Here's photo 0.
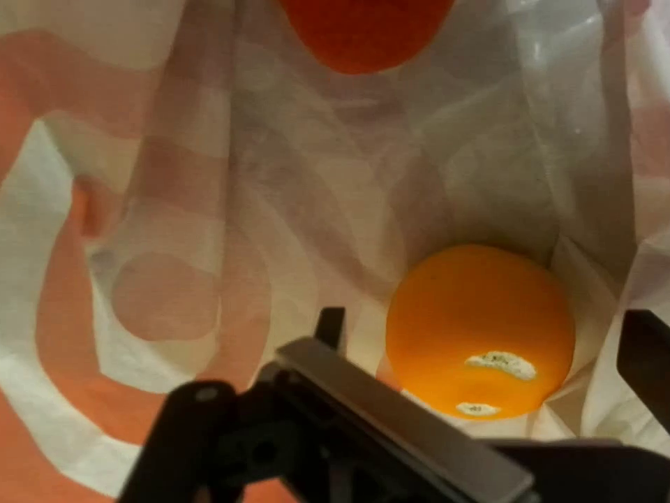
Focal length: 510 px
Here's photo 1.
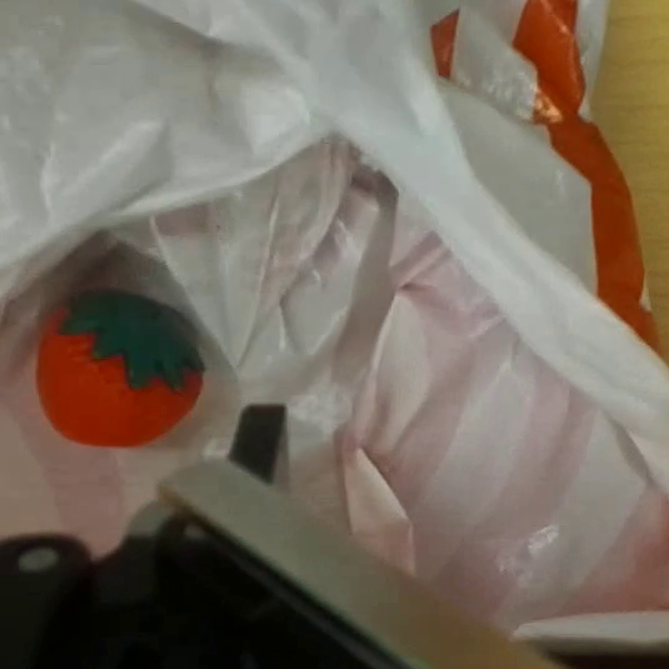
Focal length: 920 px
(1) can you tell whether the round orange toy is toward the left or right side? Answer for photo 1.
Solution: left
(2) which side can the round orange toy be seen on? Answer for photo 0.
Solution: right
